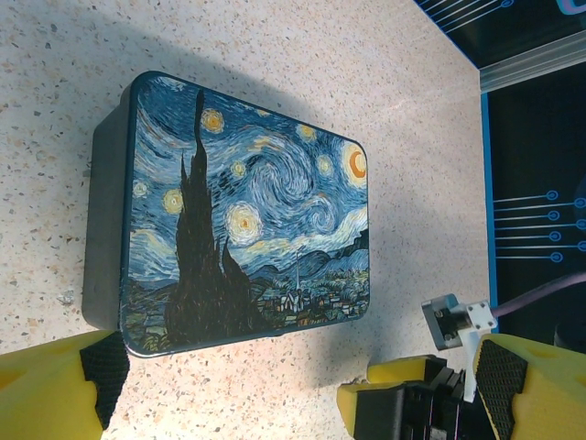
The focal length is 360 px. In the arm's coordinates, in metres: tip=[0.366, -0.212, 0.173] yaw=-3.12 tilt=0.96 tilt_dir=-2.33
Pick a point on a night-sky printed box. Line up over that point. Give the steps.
Night-sky printed box: pixel (229, 214)
Going straight down, the gripper lands at: (156, 319)
Error right in the picture ≈ 0.034 m
Error up in the picture ≈ 0.049 m
Picture right, in the arm's axes = (cos(yaw), sin(yaw)) = (cos(-3.12), sin(-3.12)) = (-1.000, -0.022)
Picture up, in the arm's axes = (-sin(yaw), cos(yaw)) = (0.022, -1.000)
Move = error right · picture right + error up · picture up = 0.034 · (-1.000, -0.022) + 0.049 · (0.022, -1.000) = (-0.033, -0.050) m
Goal = tip + move = (0.366, -0.212) + (-0.033, -0.050) = (0.333, -0.262) m
Length of the move = √((-0.033)² + (-0.050)²) = 0.060 m
Lined up to begin with (within 0.02 m)? 0.060 ≥ 0.02, so no
